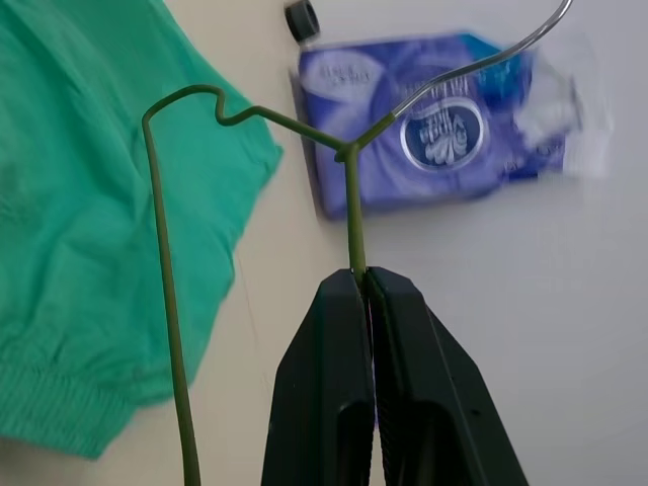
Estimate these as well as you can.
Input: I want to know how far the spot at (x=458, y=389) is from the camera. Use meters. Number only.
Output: 0.063
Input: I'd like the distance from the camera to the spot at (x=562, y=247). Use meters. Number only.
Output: 0.572
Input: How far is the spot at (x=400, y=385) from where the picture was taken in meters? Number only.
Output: 0.062
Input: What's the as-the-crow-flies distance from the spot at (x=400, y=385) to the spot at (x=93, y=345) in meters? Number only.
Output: 0.165
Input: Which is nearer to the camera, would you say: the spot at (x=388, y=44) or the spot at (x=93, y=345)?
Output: spot at (x=93, y=345)
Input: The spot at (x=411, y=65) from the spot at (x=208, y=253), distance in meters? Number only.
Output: 0.405
